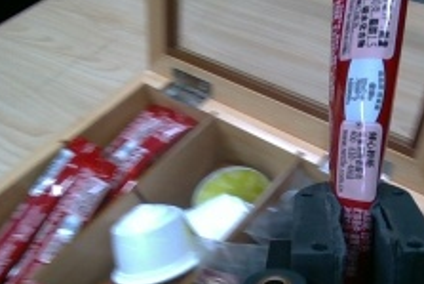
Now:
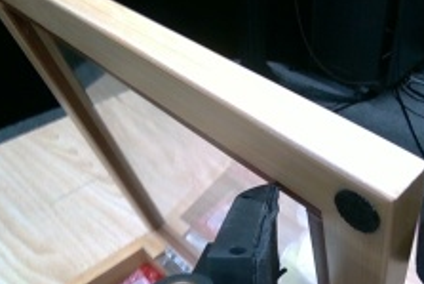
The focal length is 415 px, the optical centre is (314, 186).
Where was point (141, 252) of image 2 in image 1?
[144, 89]
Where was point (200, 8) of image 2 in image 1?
out of view
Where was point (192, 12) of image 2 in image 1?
out of view
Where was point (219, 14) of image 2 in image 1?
out of view
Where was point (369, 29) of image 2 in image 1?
out of view
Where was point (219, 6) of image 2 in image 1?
out of view
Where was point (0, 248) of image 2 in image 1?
out of view
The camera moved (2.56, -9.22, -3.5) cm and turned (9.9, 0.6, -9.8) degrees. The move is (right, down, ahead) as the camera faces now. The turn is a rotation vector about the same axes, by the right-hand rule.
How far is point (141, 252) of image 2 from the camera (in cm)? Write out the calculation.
Match in image 1: (144, 89)
Lens distortion: small
Without the rotation = (144, 89) rotated by (-9.9, -0.6, 9.8) degrees = (157, 135)
Disparity in y = 135 − 252 = -117 px
Pixels from centre = 135 − 186 = -51 px
Depth = (focal length × move down − pixels from centre × move ahead) ÷ disparity = (415 × (-9.22) − (-51) × (-3.5)) ÷ (-117) = (-3826.3 − 178.5) ÷ (-117) = -4004.8 ÷ (-117) = 34.2 cm
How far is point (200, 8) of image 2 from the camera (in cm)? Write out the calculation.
Match in image 1: out of view, so can't triangulate
Depth ≈ 153.0 cm
